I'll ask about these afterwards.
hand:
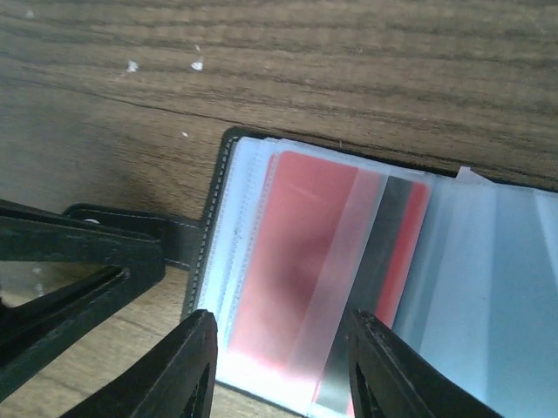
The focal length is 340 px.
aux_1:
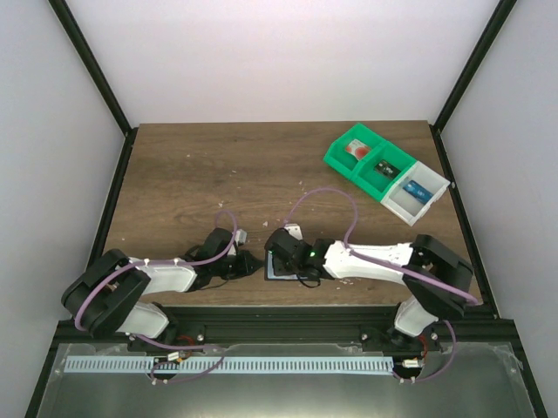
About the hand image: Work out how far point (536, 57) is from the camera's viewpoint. 116 millimetres
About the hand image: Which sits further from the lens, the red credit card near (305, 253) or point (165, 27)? point (165, 27)
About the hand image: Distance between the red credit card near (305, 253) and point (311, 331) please 28 millimetres
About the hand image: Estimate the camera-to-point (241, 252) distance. 130 millimetres
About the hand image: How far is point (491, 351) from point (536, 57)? 100 millimetres
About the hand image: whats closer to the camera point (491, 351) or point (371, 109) point (491, 351)
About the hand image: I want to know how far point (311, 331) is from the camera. 123 millimetres
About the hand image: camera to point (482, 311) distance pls 108 millimetres
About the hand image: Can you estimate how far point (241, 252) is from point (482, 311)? 84 millimetres
